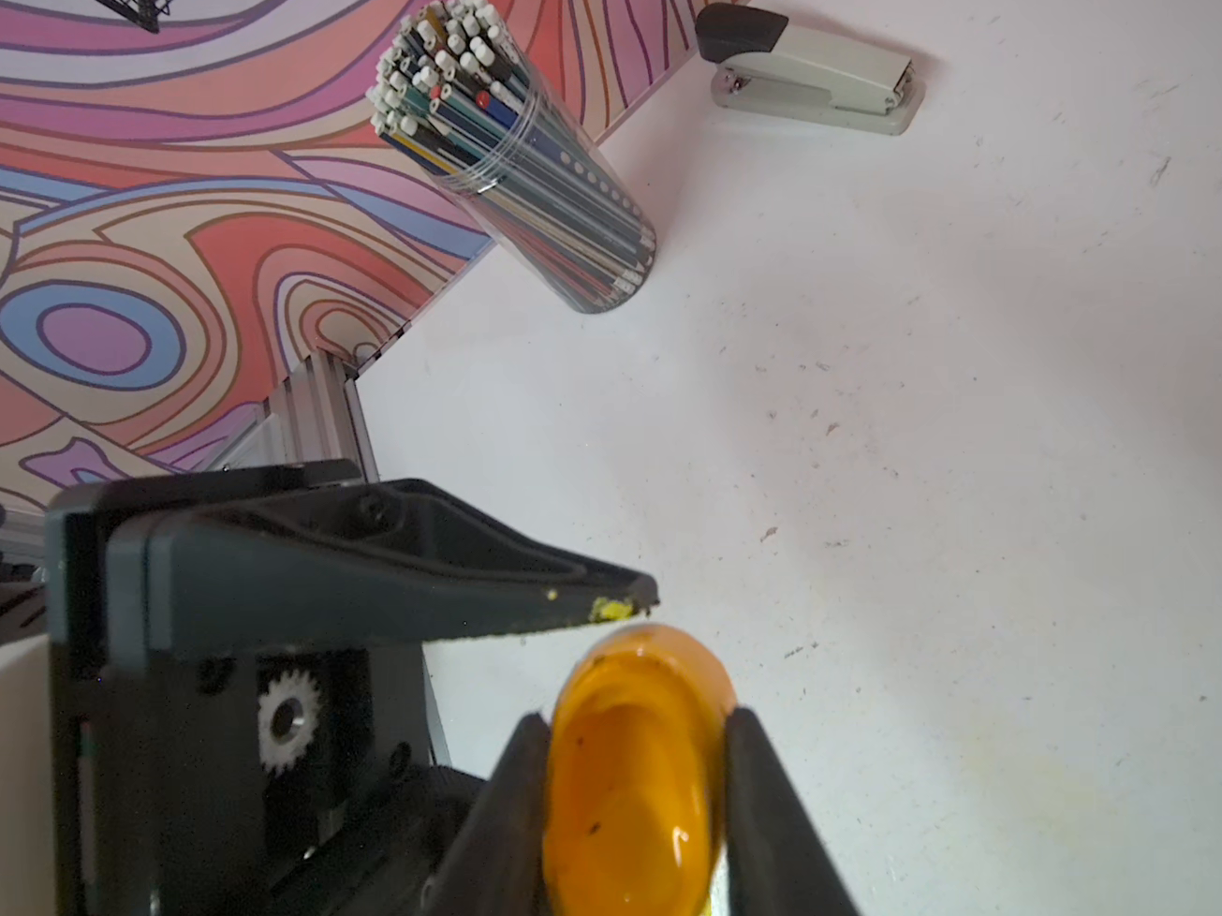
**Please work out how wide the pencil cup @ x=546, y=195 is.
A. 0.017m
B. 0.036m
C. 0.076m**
C

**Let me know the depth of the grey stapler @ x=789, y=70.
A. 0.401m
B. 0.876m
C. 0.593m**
A

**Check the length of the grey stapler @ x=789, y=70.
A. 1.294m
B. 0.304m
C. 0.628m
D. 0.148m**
D

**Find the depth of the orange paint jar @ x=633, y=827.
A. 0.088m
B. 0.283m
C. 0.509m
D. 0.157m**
A

